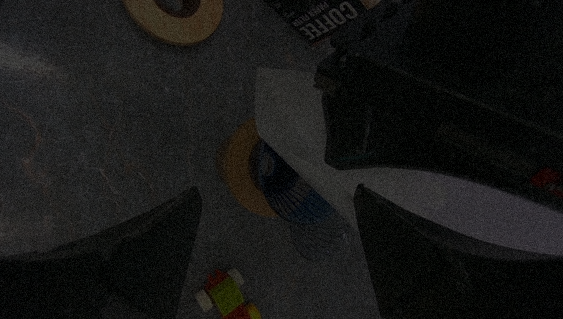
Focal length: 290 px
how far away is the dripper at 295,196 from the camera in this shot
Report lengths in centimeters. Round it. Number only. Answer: 26
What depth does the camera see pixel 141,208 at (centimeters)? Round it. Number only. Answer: 34
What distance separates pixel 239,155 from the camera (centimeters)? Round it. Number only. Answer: 26
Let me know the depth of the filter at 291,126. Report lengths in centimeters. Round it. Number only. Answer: 16
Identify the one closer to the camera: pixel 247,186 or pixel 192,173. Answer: pixel 247,186
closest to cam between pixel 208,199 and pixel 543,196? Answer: pixel 543,196
